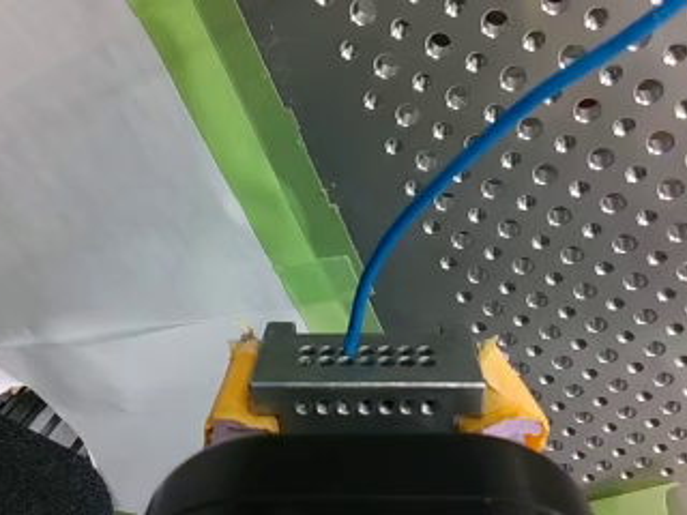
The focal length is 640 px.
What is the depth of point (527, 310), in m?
0.291
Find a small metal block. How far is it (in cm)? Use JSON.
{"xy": [400, 389], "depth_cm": 10.9}
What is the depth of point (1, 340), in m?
0.439
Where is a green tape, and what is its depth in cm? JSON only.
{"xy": [198, 33], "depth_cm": 24.2}
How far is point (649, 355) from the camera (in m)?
0.292
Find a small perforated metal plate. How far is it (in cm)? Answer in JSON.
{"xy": [608, 249], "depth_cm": 26.2}
